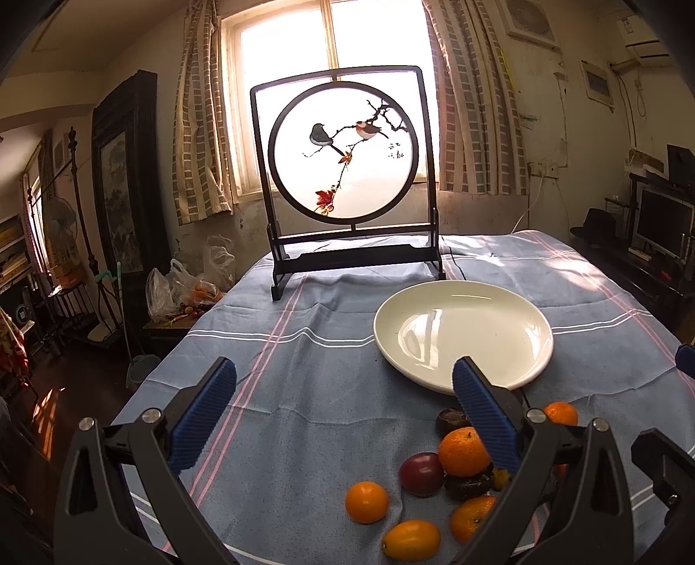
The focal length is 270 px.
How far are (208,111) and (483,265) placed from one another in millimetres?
1296

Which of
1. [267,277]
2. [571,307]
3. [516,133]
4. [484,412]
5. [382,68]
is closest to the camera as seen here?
[484,412]

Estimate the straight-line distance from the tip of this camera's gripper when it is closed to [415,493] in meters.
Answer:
0.146

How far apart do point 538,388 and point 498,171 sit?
981mm

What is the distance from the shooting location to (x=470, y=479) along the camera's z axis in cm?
14.4

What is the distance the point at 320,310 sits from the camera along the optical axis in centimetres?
44.5

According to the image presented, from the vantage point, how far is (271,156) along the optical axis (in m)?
0.467

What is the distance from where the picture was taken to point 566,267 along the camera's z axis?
0.475 m

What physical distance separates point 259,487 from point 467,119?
1184 mm

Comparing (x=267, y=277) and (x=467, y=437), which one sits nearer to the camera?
(x=467, y=437)

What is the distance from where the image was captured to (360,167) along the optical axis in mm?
493

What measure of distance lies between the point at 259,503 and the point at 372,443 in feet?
0.396

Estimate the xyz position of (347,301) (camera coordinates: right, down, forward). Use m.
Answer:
(0.006, 0.030, 0.488)

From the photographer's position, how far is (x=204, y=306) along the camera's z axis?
3.568ft

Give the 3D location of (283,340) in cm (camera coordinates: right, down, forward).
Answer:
(-9.2, 8.3, 39.7)

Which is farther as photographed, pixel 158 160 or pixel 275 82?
pixel 158 160

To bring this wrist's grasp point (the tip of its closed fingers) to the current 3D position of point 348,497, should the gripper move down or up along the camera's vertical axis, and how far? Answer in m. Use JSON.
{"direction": "down", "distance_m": 0.127}

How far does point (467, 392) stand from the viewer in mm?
92

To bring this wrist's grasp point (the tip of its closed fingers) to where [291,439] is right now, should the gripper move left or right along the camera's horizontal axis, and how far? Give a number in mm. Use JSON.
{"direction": "left", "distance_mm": 51}

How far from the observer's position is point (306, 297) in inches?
20.12

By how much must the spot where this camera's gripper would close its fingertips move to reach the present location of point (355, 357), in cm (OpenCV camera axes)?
(1.6, 6.1, 21.6)

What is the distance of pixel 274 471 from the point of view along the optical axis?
0.198 metres

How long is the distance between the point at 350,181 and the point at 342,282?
8.13 inches

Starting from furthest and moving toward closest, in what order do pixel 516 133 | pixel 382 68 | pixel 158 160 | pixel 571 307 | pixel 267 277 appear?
pixel 158 160
pixel 516 133
pixel 267 277
pixel 382 68
pixel 571 307

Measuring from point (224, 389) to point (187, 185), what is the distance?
4.026 ft

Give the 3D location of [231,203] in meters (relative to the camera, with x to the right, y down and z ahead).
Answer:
(-0.556, -0.405, 1.197)

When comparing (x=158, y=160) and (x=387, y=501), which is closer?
(x=387, y=501)
